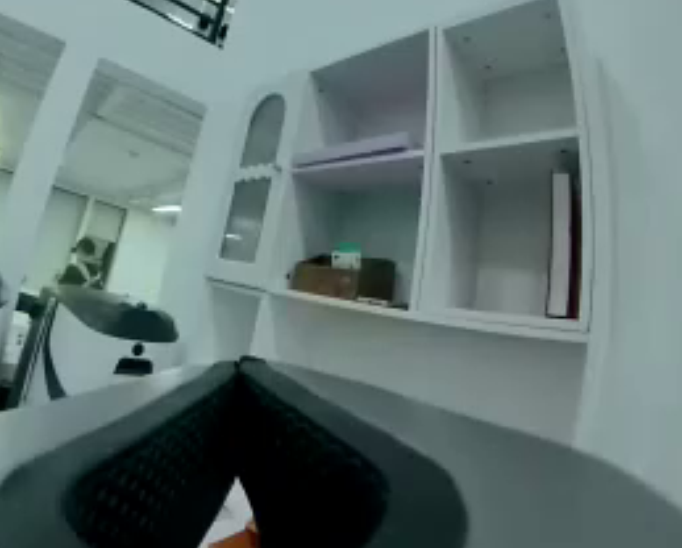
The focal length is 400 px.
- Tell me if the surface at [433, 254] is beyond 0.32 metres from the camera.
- yes
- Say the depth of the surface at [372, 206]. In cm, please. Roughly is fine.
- 113 centimetres
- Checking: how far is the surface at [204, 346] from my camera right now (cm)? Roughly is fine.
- 122 centimetres
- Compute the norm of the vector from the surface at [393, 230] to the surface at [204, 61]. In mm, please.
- 1774 millimetres
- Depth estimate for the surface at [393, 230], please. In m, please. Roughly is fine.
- 1.08 metres
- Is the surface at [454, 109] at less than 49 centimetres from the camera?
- no
